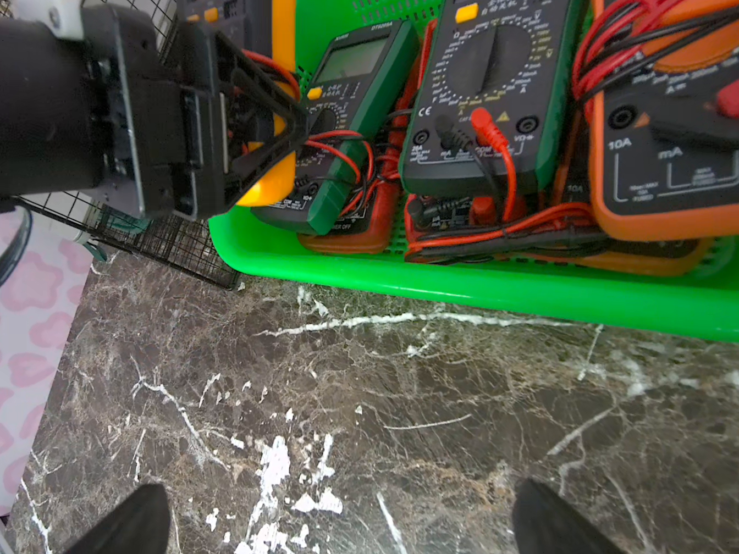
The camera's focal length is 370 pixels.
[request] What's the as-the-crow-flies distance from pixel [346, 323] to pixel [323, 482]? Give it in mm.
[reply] approximately 123mm
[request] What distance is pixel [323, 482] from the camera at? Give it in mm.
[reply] approximately 293mm
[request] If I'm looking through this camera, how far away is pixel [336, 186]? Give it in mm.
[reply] approximately 262mm
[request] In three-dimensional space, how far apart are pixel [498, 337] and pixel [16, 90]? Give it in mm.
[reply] approximately 269mm
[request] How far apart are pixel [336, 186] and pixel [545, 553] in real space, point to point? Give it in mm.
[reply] approximately 223mm
